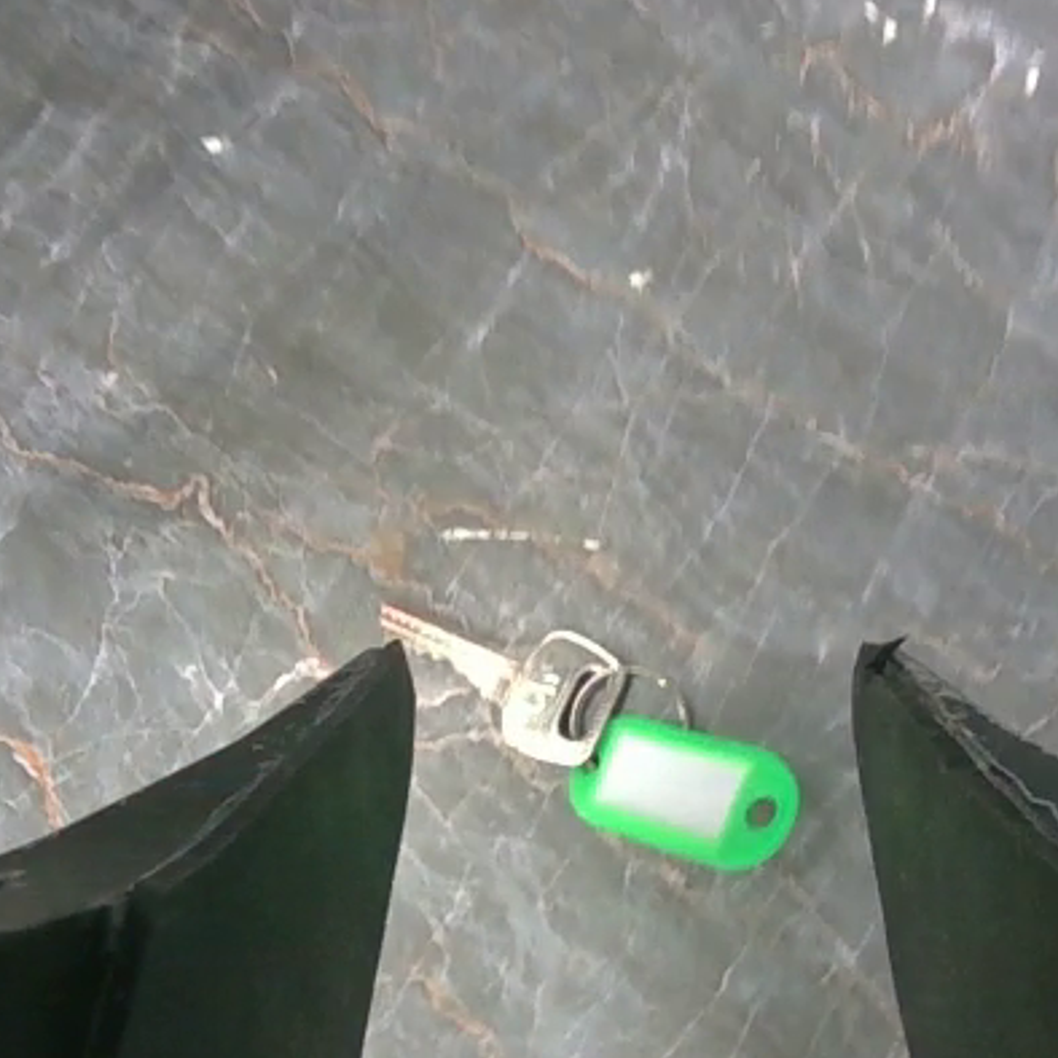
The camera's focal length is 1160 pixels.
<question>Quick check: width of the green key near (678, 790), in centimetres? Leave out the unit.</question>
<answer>2.2</answer>
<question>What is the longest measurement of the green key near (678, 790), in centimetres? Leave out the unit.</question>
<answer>3.9</answer>
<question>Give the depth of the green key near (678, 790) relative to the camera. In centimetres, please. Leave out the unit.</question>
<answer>21.0</answer>
